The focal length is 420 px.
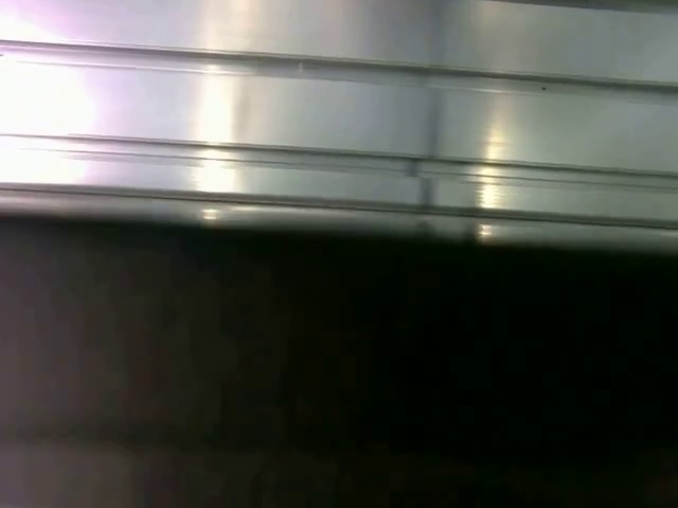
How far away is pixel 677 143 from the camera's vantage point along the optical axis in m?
0.18
